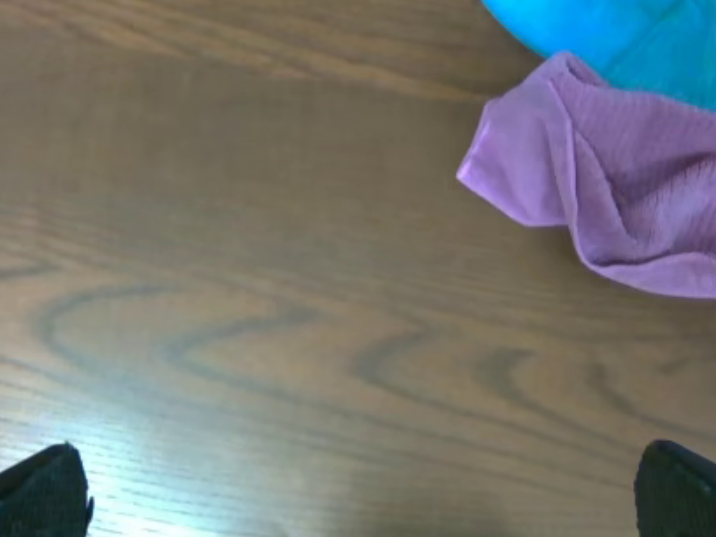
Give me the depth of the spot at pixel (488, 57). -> 45.7 cm
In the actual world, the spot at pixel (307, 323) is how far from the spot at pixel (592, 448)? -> 22.4 cm
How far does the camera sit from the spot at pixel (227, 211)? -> 42.6 cm
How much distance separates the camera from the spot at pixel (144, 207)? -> 42.3 cm
